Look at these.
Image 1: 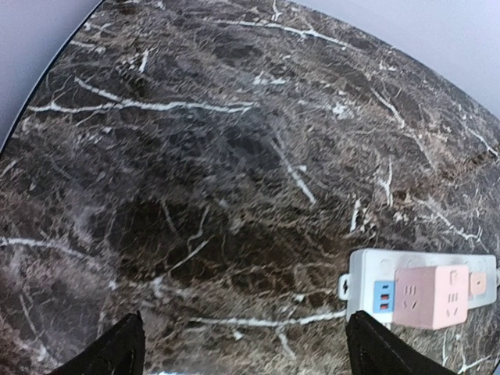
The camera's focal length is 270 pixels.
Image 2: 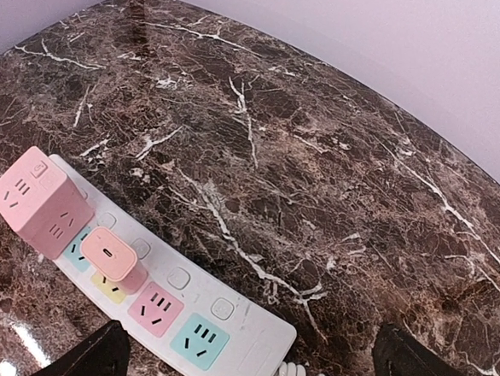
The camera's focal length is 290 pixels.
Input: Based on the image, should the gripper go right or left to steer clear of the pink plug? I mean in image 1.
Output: left
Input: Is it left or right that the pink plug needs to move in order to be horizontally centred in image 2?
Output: right
